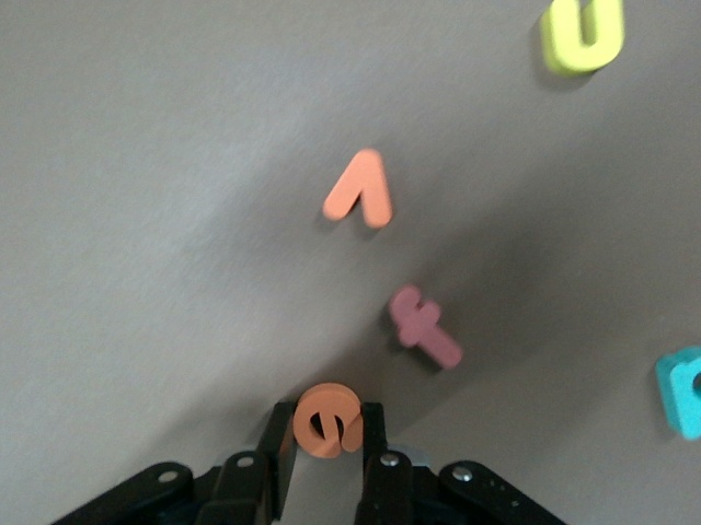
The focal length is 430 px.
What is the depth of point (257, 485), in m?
0.107
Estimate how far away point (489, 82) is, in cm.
14.6
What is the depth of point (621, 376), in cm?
16.3
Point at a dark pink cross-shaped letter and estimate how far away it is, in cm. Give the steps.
Location: (425, 328)
Edges: (399, 341), (437, 322)
Size in pixels = sqrt((437 - 399)^2 + (341 - 322)^2) = 42 px
Actual size ≈ 1.5 cm
Distance = focal length * actual size / size in pixels = 430 * 1.5 / 42 = 15.4 cm
